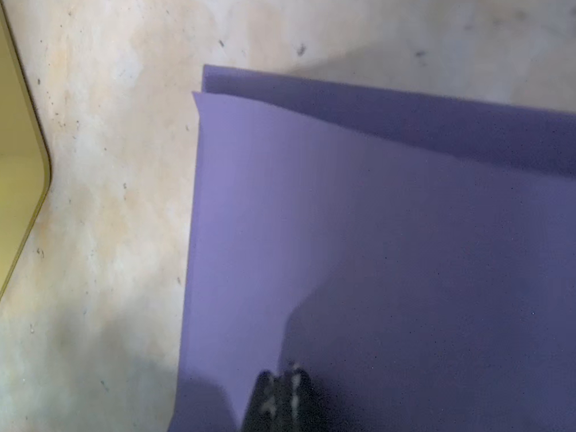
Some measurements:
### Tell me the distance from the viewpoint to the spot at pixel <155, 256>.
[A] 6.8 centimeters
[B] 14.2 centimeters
[B]

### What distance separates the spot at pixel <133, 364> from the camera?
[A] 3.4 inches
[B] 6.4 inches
[B]

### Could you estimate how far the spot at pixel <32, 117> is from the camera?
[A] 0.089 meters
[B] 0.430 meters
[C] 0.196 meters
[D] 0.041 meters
[C]

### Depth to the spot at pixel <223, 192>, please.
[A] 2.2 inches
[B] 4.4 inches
[B]

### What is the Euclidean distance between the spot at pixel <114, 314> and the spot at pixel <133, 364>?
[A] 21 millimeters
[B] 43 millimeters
[A]

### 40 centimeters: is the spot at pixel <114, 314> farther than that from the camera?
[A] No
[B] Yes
[A]

